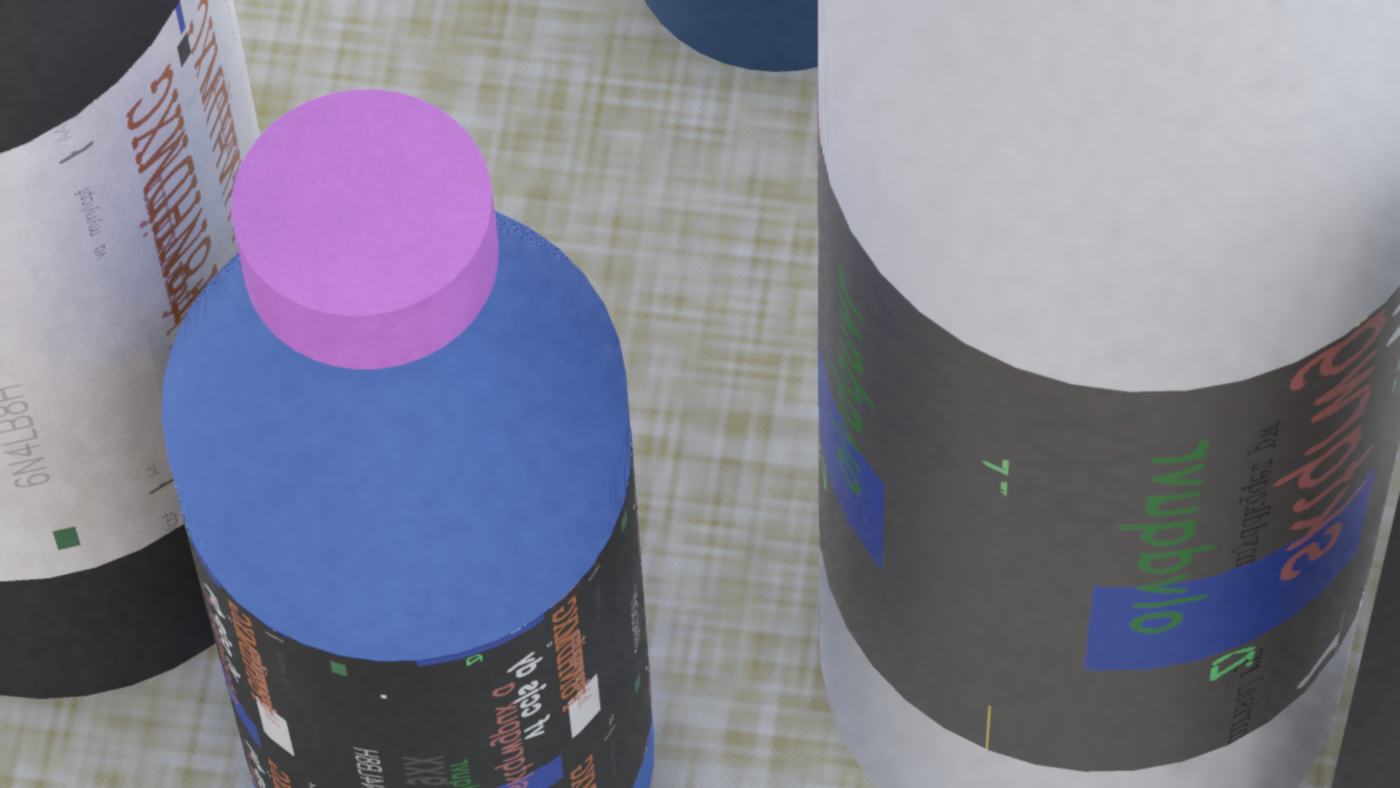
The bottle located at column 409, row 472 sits 58.8cm from the camera.
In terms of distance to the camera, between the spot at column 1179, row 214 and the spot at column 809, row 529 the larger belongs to the spot at column 809, row 529.
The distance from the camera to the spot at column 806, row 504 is 72.8cm.
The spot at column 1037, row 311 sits 55.5cm from the camera.
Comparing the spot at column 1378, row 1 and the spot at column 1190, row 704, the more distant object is the spot at column 1190, row 704.
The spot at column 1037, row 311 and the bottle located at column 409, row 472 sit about 8.1cm from each other.
